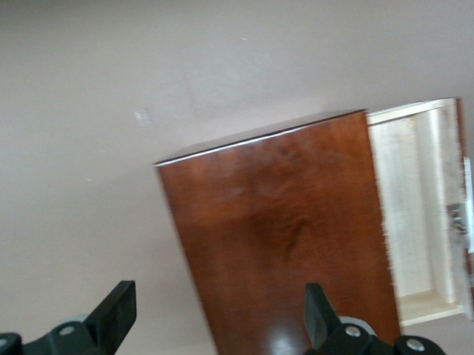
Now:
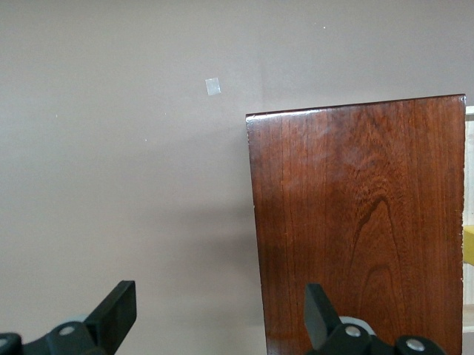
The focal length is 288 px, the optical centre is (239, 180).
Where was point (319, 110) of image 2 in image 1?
[225, 147]
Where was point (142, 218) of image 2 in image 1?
[102, 254]
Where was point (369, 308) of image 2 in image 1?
hidden
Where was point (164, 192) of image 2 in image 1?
[118, 226]
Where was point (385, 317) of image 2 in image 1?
hidden
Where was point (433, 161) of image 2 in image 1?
[347, 179]
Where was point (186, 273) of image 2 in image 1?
[155, 298]
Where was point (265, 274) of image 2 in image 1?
[206, 308]
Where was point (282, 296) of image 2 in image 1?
[226, 326]
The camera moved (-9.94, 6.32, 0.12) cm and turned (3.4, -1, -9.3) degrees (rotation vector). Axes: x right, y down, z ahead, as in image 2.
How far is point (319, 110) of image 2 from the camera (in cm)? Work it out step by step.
Match in image 1: (225, 147)
Lens distortion: small
Without the rotation = (225, 147) rotated by (-3.4, 1, 9.3) degrees = (234, 163)
Shift in x = 234 - 319 = -85 px
Pixels from centre = 234 - 239 = -5 px
Depth = (focal length × move right - pixels from centre × move ahead) / shift = (288 × (-9.94) - (-5) × 0.12) / (-85) = (-2862.72 - (-0.6)) / (-85) = -2862.12 / (-85) = 33.7 cm
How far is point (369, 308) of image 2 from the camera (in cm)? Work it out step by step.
Match in image 1: hidden, so can't triangulate
Depth ≈ 37.1 cm
